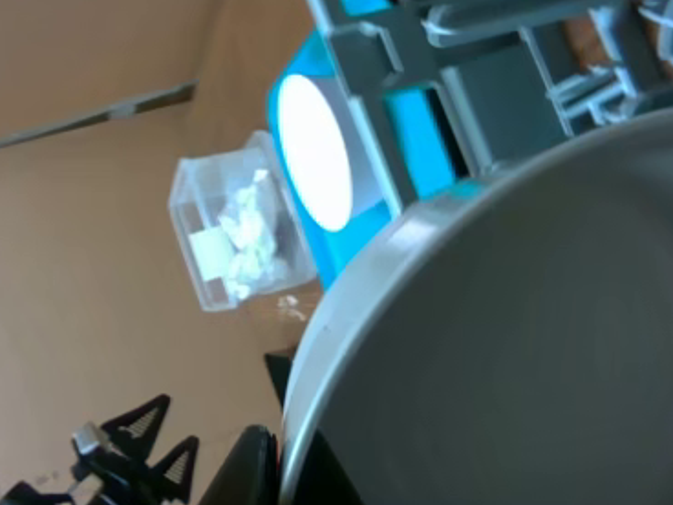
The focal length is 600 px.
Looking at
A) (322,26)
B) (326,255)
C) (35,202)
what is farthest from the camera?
(35,202)

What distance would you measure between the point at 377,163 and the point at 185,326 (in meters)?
0.98

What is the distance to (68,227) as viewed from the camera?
3.572 ft

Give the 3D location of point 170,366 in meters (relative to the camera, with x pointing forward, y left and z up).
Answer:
(1.146, 0.326, -0.224)

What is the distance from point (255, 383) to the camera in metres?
1.20

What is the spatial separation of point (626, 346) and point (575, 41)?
0.17 meters

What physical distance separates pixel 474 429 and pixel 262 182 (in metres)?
0.59

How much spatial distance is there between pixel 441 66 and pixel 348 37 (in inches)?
1.61

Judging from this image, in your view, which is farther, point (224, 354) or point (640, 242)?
point (224, 354)

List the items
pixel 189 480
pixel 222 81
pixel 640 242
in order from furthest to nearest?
pixel 222 81
pixel 189 480
pixel 640 242

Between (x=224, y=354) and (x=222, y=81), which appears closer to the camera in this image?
(x=222, y=81)

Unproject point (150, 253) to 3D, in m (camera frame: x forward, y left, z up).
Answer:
(1.142, 0.366, -0.002)

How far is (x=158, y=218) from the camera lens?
1.15 metres

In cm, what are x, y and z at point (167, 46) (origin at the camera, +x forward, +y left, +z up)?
(80.0, 23.5, 28.6)

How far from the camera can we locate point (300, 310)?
0.79 meters

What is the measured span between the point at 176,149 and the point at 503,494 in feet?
3.67

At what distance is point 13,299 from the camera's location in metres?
1.05

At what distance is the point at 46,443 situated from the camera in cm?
106.9

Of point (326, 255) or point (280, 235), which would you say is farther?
point (280, 235)

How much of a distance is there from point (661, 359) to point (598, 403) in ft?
0.06

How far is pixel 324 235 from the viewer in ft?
2.05

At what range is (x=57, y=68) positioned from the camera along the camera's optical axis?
0.74m

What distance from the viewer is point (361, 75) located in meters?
0.24
